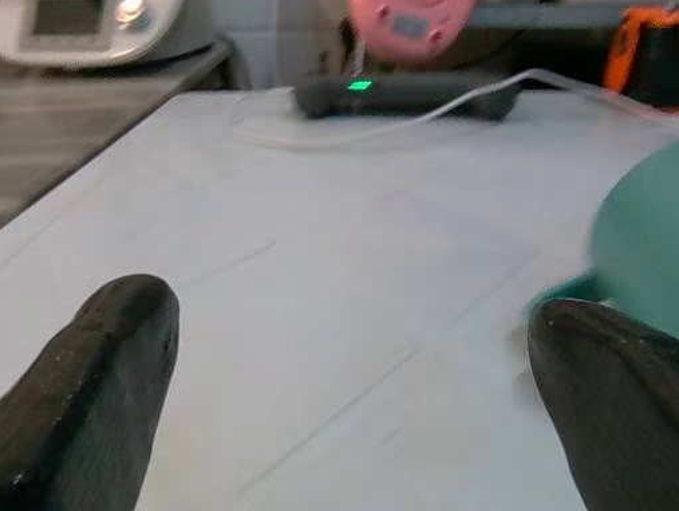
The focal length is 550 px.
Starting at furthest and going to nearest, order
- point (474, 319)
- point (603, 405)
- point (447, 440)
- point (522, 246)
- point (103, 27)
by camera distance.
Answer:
point (103, 27) → point (522, 246) → point (474, 319) → point (447, 440) → point (603, 405)

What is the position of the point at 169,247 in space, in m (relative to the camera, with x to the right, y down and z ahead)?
(-0.095, -0.004, 0.294)

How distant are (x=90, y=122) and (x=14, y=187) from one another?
148mm

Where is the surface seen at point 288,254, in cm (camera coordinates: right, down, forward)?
(-2.8, 0.0, 28.5)

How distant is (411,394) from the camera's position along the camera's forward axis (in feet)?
0.640

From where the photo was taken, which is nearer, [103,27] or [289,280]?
[289,280]

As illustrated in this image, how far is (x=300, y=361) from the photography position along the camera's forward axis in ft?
0.691

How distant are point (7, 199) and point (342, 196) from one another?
0.749 feet

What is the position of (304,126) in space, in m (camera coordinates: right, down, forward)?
(-0.032, -0.116, 0.490)

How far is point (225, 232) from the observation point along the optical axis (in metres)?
0.309

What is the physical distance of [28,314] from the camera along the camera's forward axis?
9.43 inches

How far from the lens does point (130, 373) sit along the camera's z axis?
0.241 ft

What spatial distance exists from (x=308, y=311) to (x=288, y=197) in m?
0.128

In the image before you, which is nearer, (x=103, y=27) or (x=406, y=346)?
(x=406, y=346)

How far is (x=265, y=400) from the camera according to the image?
7.57 inches

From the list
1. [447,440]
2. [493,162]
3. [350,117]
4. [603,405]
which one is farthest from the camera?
[350,117]

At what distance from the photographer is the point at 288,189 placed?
1.195 ft

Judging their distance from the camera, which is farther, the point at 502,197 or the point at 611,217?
the point at 502,197

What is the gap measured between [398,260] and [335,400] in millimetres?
105

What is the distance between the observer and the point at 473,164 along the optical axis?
15.96 inches

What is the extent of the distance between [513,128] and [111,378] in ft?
1.559

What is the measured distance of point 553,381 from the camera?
0.303ft

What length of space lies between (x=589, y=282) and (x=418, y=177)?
0.188 m
